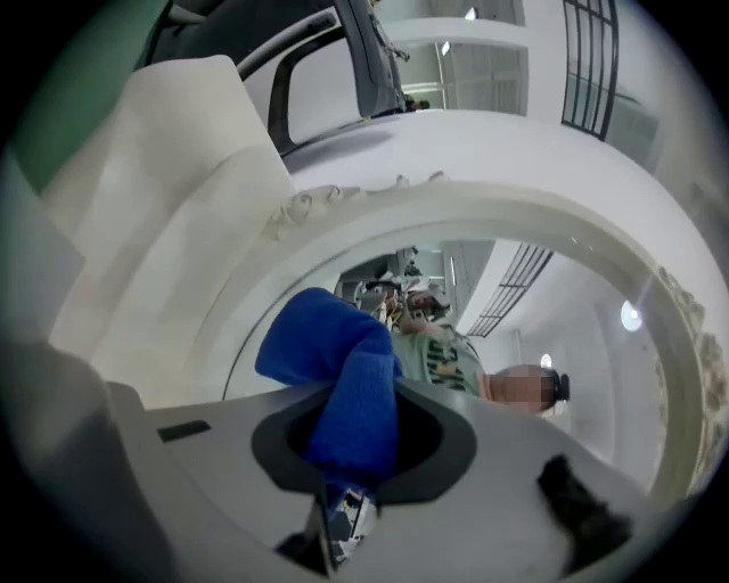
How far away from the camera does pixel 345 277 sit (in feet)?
3.700

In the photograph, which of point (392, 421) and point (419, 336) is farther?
point (419, 336)

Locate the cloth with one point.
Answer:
(341,387)

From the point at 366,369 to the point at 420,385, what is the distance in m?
0.033

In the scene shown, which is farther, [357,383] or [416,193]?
[416,193]

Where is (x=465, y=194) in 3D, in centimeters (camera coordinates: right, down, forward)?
(12.2, -12.0, 18.0)

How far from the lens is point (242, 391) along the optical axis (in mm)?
172

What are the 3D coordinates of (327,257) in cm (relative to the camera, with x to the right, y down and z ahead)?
(-5.1, -4.2, 21.6)

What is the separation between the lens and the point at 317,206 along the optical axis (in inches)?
10.16

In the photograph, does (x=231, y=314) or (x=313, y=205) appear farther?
(x=313, y=205)

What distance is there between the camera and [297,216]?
0.250 m

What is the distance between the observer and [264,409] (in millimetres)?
60

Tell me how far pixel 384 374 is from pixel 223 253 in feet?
0.999

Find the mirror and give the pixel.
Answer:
(548,331)

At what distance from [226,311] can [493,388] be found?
0.717 m

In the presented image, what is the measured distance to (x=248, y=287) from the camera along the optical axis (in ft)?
0.604

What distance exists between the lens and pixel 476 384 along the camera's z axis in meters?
0.480

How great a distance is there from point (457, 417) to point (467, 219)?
21.9 cm

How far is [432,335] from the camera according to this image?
606 mm
